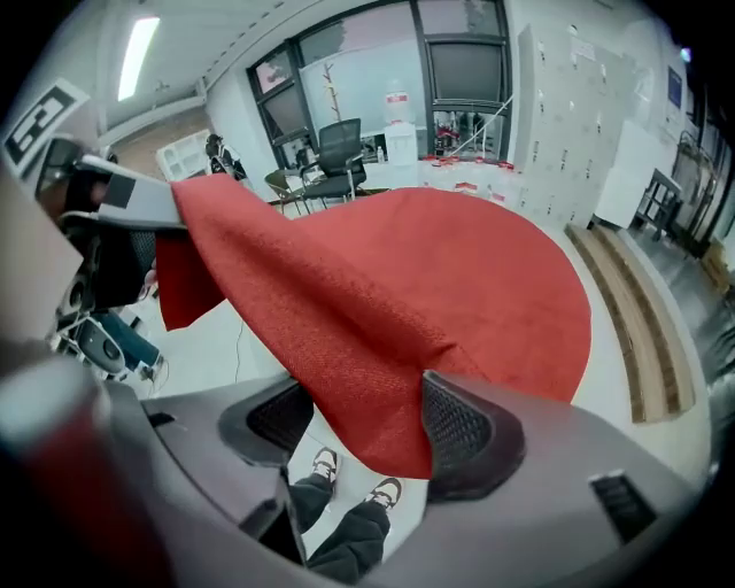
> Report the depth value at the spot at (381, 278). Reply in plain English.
I'd estimate 0.194m.
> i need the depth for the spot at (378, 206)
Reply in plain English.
The camera is 0.323m from the spot at (378, 206).
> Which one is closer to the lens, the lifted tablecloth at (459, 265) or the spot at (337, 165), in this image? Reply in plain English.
The nearer one is the lifted tablecloth at (459, 265).
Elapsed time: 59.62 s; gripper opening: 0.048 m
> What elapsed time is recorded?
59.62 s
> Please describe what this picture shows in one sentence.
A wide-angle view from a gripper shows a red cloth held up at its near edge, with the rest spread over a large round shape, in a room with windows, a black office chair and pale lockers.
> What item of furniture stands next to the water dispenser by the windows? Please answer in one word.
Chair
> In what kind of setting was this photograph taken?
It was taken indoors, in a room resembling an office or a laboratory.
